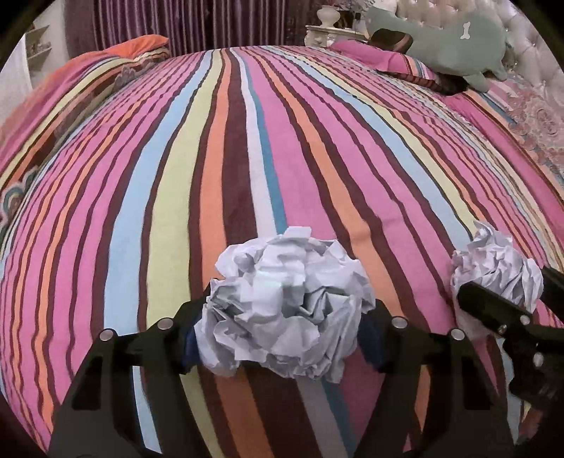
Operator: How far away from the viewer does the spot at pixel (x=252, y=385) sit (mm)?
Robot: 86 mm
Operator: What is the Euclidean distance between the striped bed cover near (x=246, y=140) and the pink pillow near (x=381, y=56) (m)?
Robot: 0.71 m
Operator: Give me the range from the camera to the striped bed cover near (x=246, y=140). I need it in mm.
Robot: 198 mm
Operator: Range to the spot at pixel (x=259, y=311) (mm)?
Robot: 65 mm
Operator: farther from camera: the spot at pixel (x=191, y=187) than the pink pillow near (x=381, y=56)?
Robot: nope
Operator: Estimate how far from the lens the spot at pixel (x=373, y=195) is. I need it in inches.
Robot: 7 in
